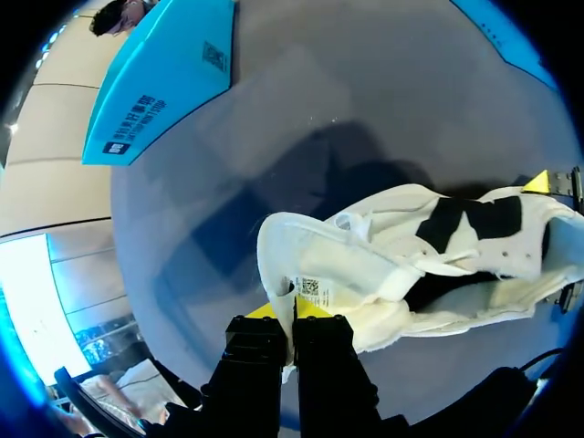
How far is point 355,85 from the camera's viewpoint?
0.15m

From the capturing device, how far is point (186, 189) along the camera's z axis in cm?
24.6

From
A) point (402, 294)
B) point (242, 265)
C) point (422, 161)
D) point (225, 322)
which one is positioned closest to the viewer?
point (402, 294)

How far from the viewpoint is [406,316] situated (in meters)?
0.12

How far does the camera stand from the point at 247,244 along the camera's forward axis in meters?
0.21

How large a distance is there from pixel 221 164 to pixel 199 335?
0.976 ft

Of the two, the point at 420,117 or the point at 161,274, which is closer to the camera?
the point at 420,117

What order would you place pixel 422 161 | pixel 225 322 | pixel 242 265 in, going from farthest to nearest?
pixel 225 322, pixel 242 265, pixel 422 161

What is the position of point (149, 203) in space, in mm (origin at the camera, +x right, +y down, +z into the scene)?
(-271, -39, 298)

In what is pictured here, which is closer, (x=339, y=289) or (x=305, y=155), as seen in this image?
(x=339, y=289)

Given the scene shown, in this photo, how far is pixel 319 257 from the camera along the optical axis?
119mm

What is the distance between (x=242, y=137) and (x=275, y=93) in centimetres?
6.4

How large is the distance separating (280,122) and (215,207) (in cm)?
12.6

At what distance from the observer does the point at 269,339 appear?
74 millimetres

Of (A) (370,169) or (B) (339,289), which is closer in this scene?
(B) (339,289)

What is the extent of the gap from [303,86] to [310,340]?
0.716 feet

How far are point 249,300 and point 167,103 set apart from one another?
0.952 ft

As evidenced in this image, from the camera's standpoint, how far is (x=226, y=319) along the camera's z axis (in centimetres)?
24.5

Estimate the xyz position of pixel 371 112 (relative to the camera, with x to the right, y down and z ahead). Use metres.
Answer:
(0.076, -0.103, 0.147)

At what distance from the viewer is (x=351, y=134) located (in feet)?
0.52

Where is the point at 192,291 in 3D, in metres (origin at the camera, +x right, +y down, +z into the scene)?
(-0.155, 0.109, 0.268)

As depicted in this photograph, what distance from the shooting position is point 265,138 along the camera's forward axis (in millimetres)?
190

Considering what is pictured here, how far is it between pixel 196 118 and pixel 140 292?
46.4cm
